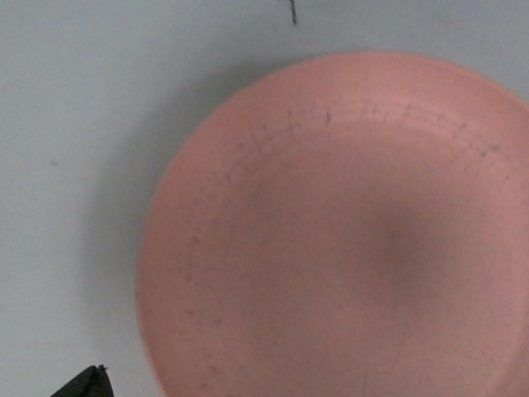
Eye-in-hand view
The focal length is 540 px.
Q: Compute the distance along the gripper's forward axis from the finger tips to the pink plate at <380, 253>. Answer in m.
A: 0.162
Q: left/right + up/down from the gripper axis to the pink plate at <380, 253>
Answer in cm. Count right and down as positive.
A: 4.8, 6.6
